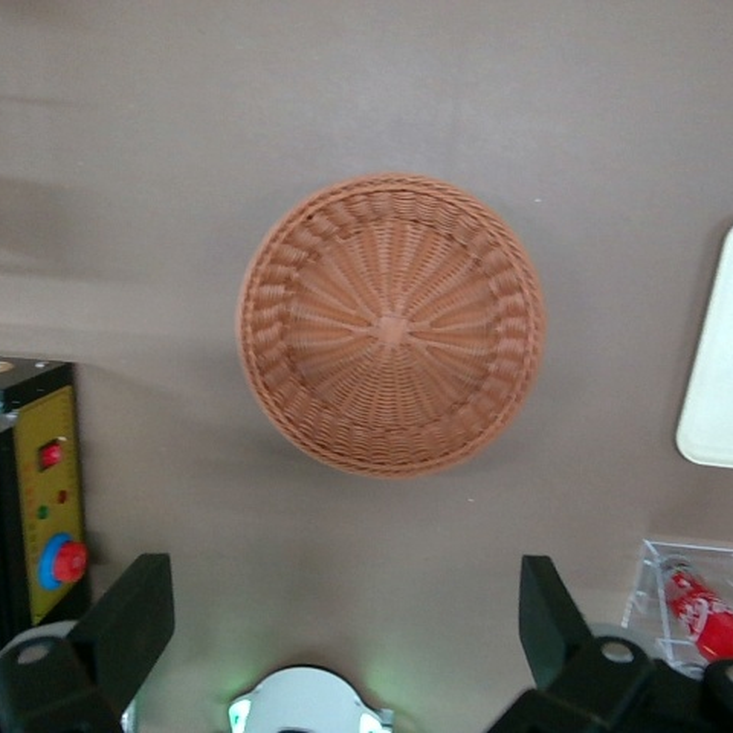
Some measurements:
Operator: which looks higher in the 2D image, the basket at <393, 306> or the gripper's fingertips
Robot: The basket at <393, 306>
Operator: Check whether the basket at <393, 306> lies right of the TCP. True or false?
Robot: True
